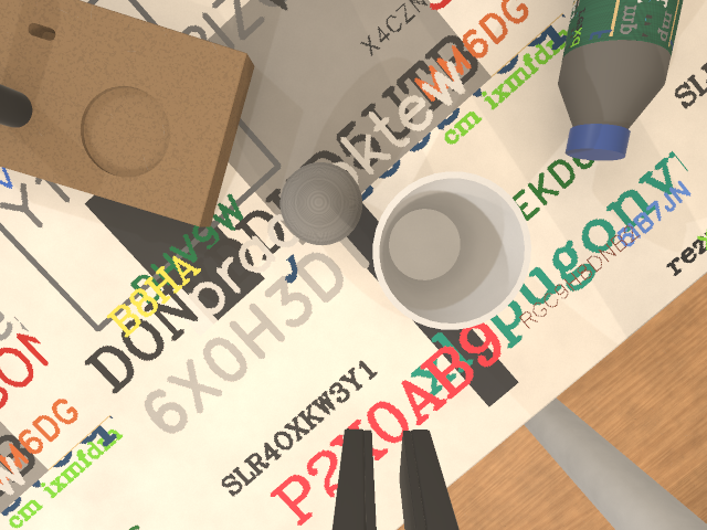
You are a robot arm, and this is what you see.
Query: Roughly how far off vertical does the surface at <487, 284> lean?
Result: 8°
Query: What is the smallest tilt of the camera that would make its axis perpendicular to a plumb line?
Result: 85°
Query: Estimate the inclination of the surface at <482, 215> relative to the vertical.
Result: 8°
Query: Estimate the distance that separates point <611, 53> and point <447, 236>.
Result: 12.4 cm
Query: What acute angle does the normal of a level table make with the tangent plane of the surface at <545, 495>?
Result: 90°
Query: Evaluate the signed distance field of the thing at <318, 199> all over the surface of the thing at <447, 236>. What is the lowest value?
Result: 1.5 cm
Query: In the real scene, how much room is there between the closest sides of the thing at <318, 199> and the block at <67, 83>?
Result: 4.1 cm
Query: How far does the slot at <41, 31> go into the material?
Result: 1.1 cm
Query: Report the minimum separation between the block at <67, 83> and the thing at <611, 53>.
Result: 17.5 cm
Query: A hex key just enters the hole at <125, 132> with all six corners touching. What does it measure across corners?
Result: 5.0 cm
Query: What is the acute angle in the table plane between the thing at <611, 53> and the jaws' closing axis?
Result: 82°
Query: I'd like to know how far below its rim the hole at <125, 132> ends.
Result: 0.3 cm
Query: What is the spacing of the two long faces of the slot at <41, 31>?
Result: 0.7 cm
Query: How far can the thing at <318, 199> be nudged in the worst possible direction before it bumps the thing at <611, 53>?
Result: 11.8 cm
